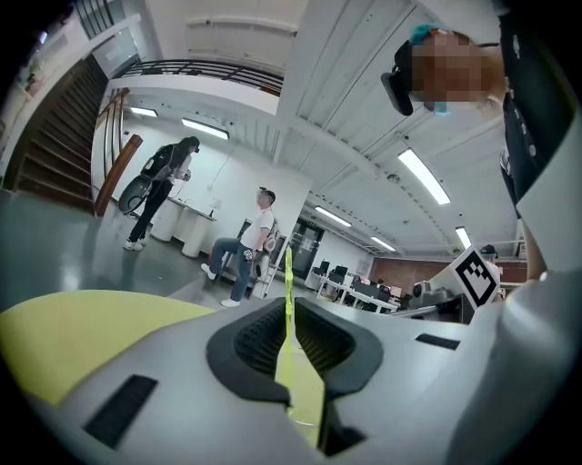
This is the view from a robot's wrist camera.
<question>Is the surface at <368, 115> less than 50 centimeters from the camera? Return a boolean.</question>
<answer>false</answer>
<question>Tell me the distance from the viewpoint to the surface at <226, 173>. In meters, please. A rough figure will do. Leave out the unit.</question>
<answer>2.47</answer>
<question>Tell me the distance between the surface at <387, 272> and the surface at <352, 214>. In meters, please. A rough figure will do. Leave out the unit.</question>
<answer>3.01</answer>
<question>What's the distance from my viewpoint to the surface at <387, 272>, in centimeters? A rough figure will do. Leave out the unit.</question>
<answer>456</answer>
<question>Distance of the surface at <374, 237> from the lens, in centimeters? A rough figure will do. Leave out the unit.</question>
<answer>383</answer>
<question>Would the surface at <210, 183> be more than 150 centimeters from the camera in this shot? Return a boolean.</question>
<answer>true</answer>
